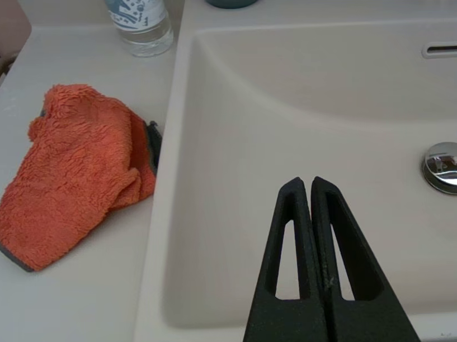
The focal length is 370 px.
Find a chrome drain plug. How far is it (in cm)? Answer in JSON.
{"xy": [452, 166], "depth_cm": 41.8}
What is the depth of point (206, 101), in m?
0.38
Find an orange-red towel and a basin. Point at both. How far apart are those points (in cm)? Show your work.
Orange-red towel: at (74, 172), depth ≈ 29.5 cm
Basin: at (309, 122), depth ≈ 46.2 cm
Difference across the image ≈ 22.0 cm
Depth difference = 46.2 - 29.5 = 16.7 cm
Straight-line distance = sqrt(difference across the image^2 + depth difference^2) = sqrt(22.0^2 + 16.7^2) = 27.6 cm
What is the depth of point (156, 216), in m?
0.26
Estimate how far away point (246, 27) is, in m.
0.40
